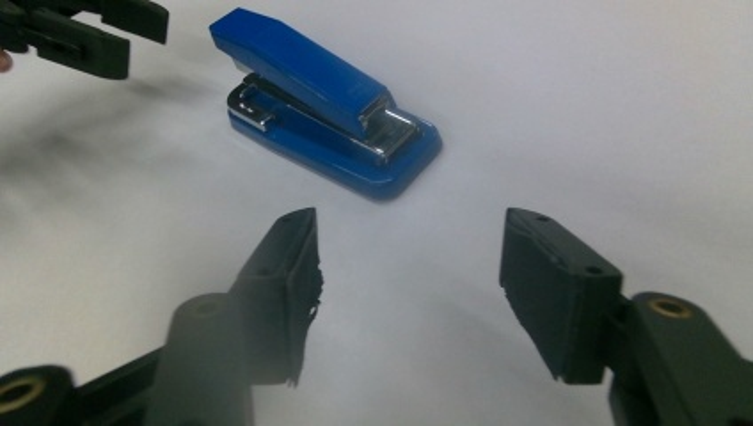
> How wide do my fingers need to spread to hold the stapler at (309, 107)? Give it in mm.
57
